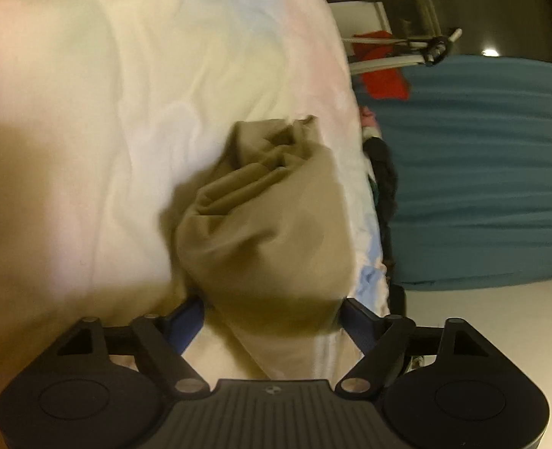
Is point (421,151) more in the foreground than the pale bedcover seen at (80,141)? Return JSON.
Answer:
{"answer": false}
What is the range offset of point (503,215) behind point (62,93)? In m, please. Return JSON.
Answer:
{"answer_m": 1.43}
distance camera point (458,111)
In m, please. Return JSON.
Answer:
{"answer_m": 1.33}
